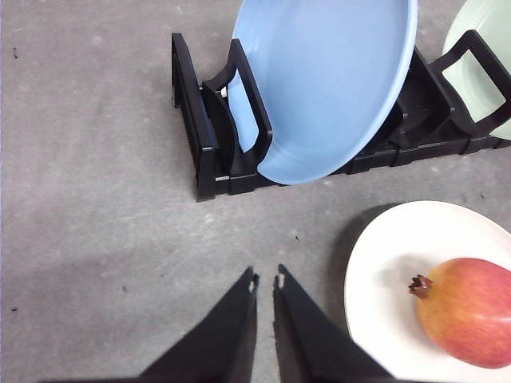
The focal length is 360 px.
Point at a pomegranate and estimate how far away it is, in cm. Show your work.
Location: (464, 302)
Endpoints: (459, 258), (459, 359)
Size in pixels = 359 - 258 = 101 px
True size ≈ 7.4 cm
Depth = focal length × true size / size in pixels = 360 × 7.4 / 101 = 26.4 cm
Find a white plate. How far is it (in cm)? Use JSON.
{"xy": [416, 235], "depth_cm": 34.0}
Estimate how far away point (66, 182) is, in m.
0.307
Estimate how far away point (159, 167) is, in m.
0.332
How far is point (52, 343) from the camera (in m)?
0.250
